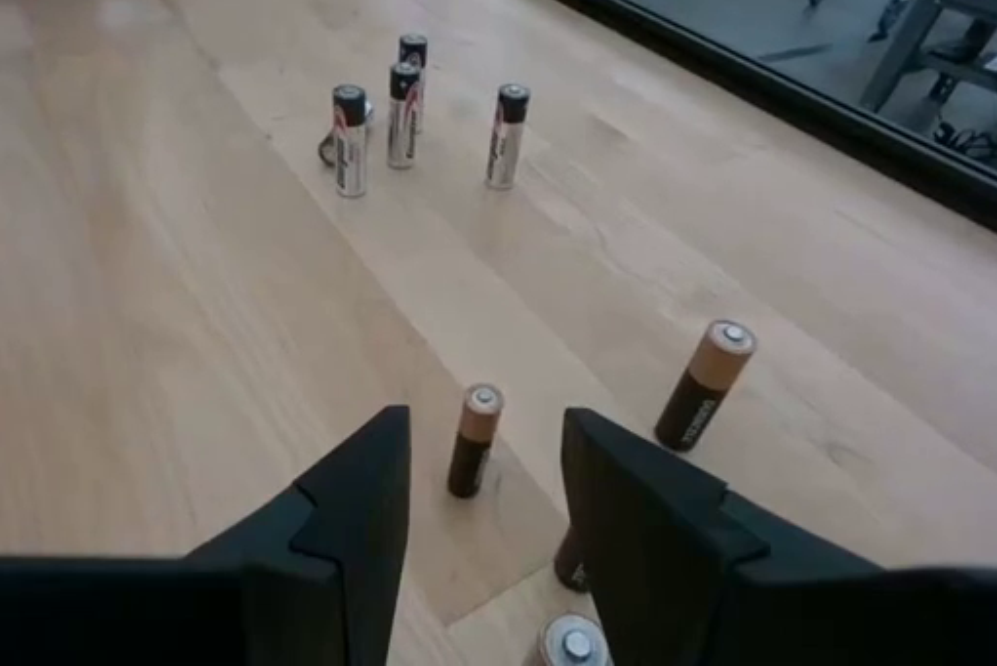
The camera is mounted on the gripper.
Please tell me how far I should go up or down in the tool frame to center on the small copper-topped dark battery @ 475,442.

Down by 3.2cm

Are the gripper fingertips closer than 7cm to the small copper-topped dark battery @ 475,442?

Yes

